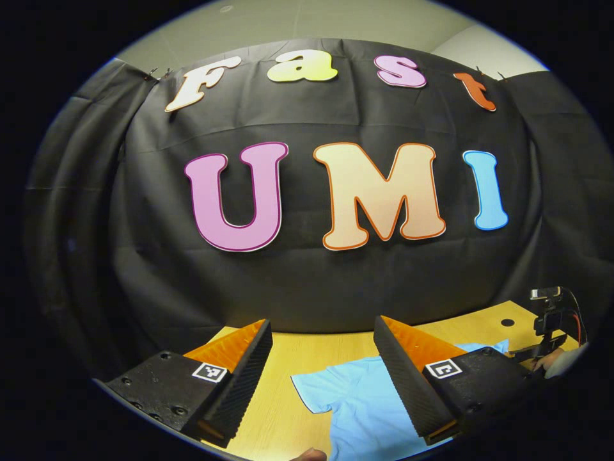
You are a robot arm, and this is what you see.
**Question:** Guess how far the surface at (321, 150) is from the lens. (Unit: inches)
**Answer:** Approximately 18.8 inches.

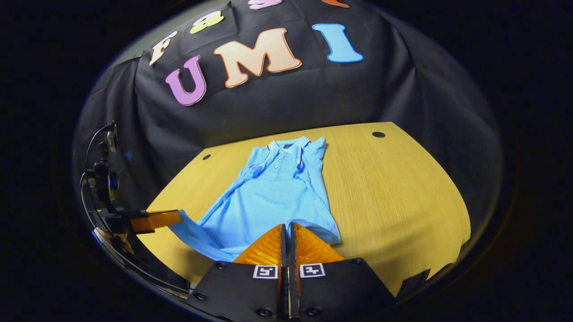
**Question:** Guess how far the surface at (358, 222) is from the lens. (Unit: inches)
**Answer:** Approximately 8.9 inches.

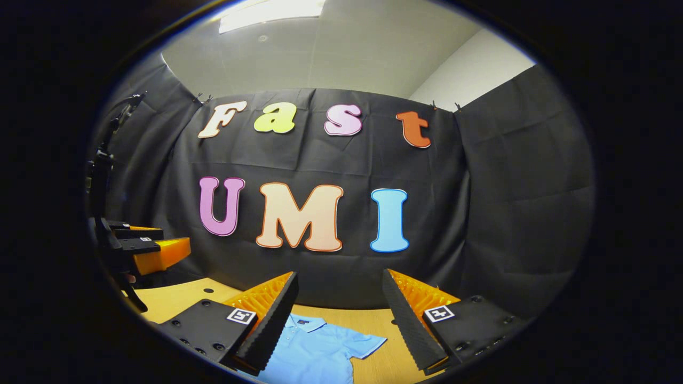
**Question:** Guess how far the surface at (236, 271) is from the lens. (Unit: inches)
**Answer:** Approximately 23.2 inches.

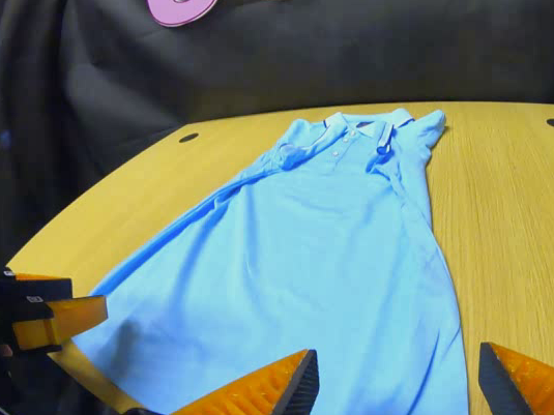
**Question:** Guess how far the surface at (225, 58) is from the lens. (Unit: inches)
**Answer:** Approximately 29.3 inches.

